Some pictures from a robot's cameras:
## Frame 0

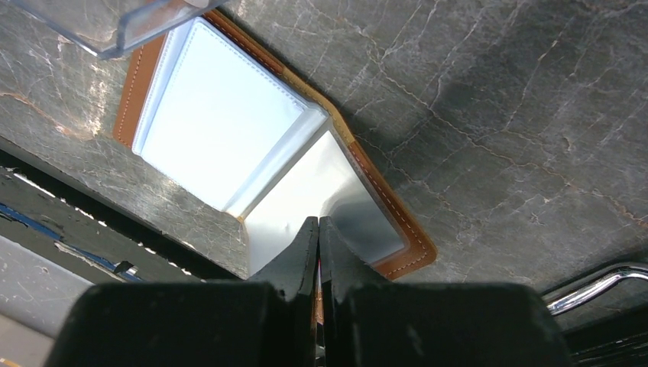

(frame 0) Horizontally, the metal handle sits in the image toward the right.
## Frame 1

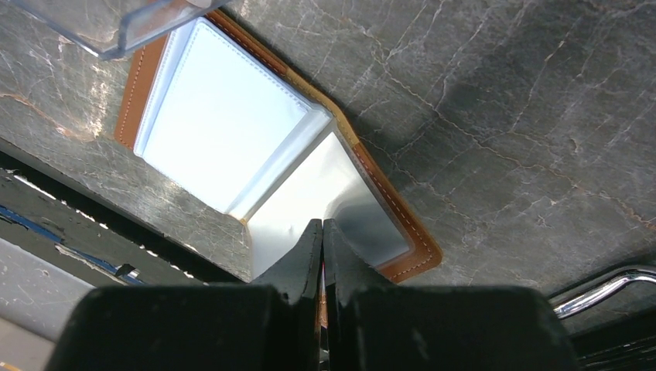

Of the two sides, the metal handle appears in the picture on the right.
